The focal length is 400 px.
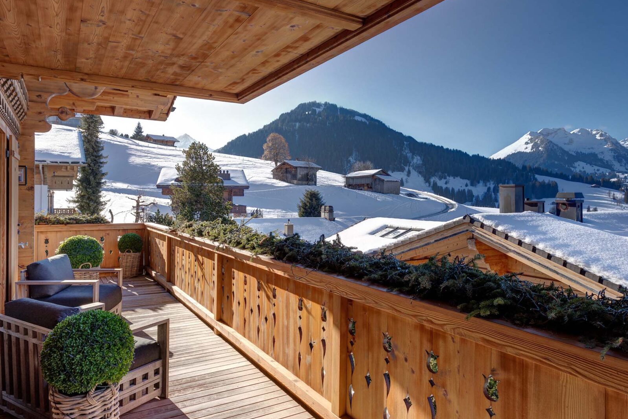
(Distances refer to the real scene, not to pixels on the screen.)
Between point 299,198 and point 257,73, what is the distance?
34.2 metres

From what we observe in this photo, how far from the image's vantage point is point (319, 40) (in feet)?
8.19

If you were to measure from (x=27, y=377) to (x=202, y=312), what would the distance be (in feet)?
7.51

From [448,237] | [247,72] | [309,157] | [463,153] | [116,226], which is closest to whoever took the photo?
[247,72]

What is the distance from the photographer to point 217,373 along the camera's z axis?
3.37 m

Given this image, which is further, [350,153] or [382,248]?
[350,153]

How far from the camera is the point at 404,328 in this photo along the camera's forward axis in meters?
2.03

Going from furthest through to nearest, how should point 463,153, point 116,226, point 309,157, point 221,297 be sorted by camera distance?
1. point 309,157
2. point 463,153
3. point 116,226
4. point 221,297

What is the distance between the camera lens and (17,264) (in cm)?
539

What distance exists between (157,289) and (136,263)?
4.36 feet

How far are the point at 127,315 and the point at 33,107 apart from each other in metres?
3.25

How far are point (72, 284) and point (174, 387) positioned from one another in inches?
64.5

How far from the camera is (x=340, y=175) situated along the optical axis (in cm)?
5835

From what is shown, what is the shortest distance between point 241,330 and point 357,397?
5.62ft

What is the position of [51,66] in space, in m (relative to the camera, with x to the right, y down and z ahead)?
(-1.92, -1.05, 2.80)

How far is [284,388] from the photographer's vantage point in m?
3.11

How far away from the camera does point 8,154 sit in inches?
161

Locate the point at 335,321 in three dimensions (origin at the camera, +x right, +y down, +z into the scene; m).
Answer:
(0.13, 0.70, 2.52)

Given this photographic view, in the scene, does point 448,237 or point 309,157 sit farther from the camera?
point 309,157

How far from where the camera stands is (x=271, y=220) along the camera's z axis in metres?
28.4

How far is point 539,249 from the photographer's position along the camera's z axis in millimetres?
5098

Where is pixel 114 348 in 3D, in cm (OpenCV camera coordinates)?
(-107, 74, 211)
